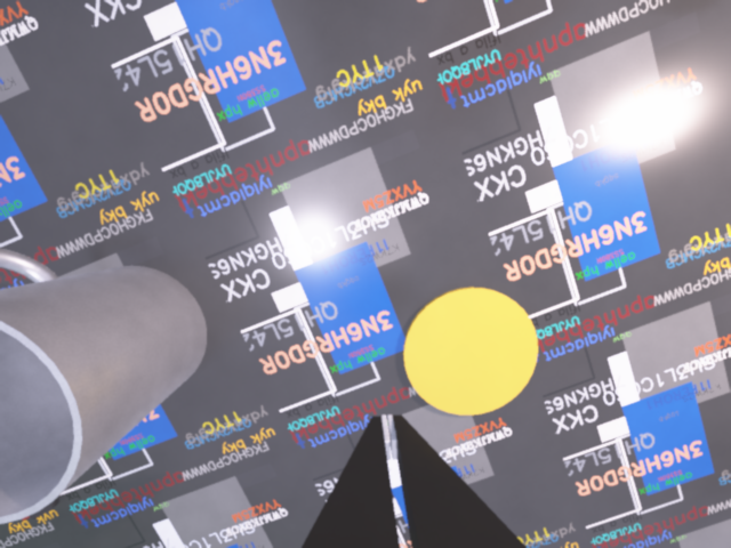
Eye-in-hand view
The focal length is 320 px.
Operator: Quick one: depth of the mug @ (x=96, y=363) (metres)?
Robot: 0.133
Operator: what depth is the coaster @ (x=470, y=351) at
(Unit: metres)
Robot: 0.221
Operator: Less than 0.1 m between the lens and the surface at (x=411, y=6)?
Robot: no
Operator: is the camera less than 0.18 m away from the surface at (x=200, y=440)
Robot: no
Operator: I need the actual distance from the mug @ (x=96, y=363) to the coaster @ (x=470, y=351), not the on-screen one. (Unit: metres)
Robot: 0.204
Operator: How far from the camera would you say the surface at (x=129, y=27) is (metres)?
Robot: 0.190
